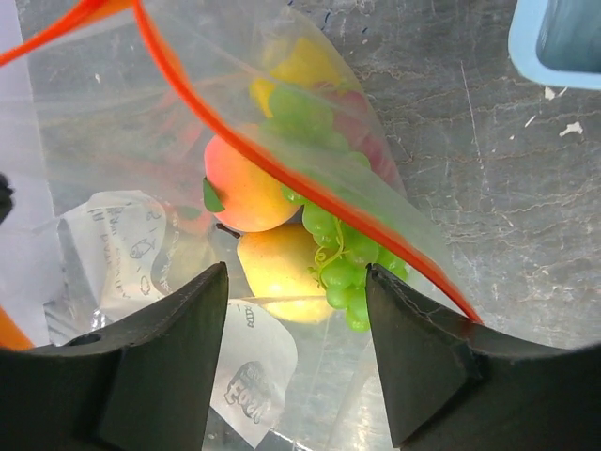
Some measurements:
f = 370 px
Please say if the light-blue basket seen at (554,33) is on the left or right of the tool.

Right, as far as I can tell.

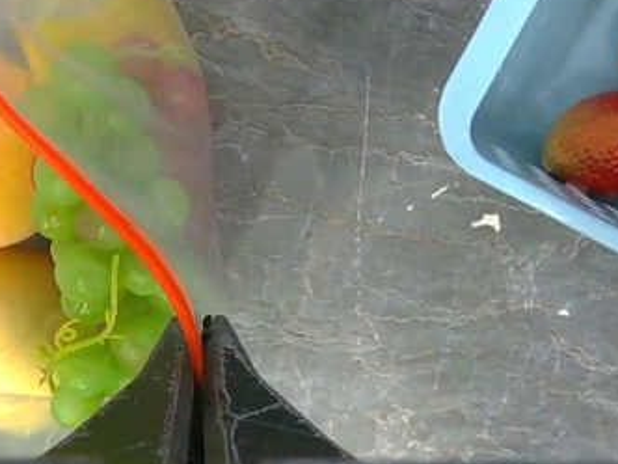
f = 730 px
Please say if the light-blue basket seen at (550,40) is on the left or right of the tool.

Right, as far as I can tell.

